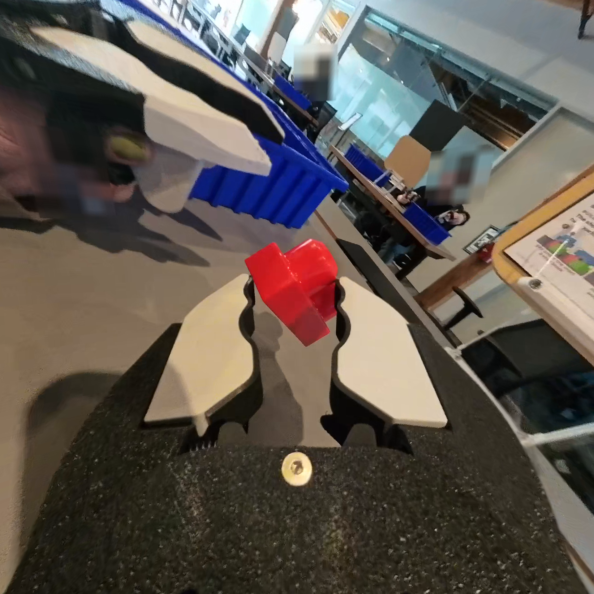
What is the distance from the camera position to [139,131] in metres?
0.102

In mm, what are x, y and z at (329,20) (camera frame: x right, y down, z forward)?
(641, -5439, 4898)

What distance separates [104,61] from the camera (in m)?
0.097

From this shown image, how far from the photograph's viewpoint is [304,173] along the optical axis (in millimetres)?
323

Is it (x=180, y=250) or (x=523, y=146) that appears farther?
(x=523, y=146)

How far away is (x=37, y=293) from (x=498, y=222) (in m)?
4.021

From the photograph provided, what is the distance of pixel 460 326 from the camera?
335.7 cm

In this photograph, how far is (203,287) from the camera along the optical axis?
0.211 metres

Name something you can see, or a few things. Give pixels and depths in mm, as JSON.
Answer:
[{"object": "red single-stud block", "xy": [290, 290], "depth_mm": 115}, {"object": "grey table", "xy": [96, 289], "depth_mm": 157}]

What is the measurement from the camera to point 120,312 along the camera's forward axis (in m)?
0.156

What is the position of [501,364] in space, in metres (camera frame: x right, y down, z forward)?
(0.847, 0.279, 1.033)

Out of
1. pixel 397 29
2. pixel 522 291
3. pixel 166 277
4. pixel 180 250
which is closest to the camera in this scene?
pixel 166 277

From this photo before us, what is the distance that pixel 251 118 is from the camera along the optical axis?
0.482 feet

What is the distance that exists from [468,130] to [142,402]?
4.750m

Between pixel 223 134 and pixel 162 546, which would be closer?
pixel 162 546

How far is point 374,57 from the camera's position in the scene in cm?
428.5

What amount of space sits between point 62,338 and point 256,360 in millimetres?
122

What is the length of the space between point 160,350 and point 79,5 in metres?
0.157
